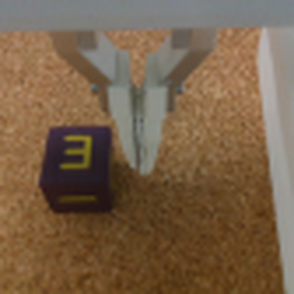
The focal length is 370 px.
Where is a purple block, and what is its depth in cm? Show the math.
Location: (75, 176)
Opposite edges: (75, 127), (75, 211)
Size in the image = 211 - 127 = 84 px
Actual size ≈ 4.5 cm
Distance from the camera = focal length * actual size / size in the image = 370 * 4.5 / 84 = 19.8 cm
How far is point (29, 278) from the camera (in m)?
0.186
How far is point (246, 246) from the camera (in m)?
0.195
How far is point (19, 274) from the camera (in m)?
0.187
